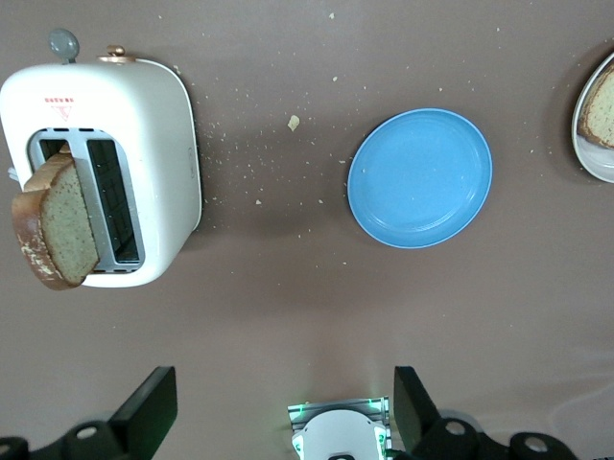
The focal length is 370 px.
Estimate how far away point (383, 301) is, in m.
0.61
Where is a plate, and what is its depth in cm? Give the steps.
Location: (420, 172)
Edges: (366, 232), (473, 125)
Size in the image = sqrt((473 - 366)**2 + (232 - 125)**2) = 151 px
True size ~ 19.9 cm
Depth = focal length * true size / size in the image = 370 * 19.9 / 151 = 48.8 cm
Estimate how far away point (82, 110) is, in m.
0.32
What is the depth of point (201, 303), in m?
0.60
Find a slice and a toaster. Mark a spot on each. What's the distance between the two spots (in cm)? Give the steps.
Slice: pixel (52, 227), depth ~ 30.4 cm
Toaster: pixel (120, 109), depth ~ 32.2 cm
Gap in the image plane ~ 11.4 cm
Depth gap = 32.2 - 30.4 = 1.8 cm
Total distance = sqrt(gap in the image plane**2 + depth gap**2) = sqrt(11.4**2 + 1.8**2) = 11.5 cm
